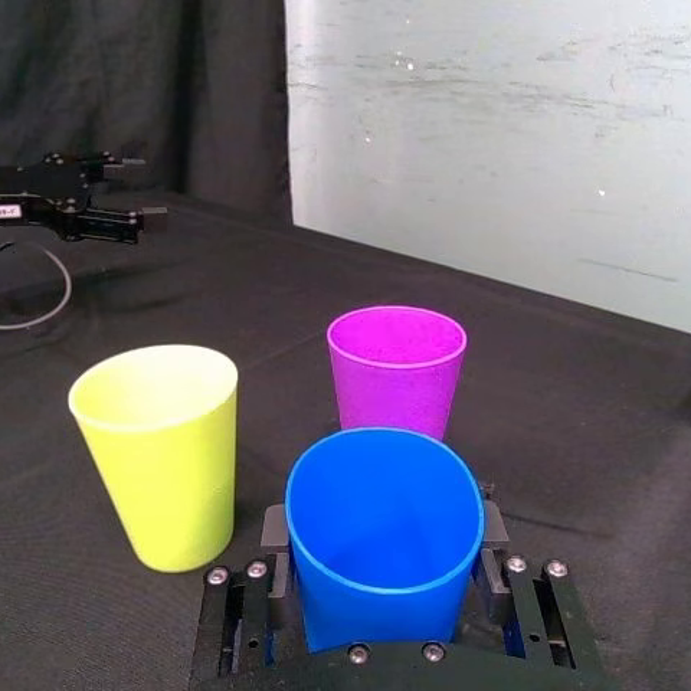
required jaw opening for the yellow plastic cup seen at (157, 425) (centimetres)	5
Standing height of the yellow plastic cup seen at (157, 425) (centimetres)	8
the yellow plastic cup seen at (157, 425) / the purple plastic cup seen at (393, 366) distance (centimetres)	10
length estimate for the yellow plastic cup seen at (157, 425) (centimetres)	9
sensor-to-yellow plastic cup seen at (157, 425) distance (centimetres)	19
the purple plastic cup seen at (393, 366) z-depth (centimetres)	24
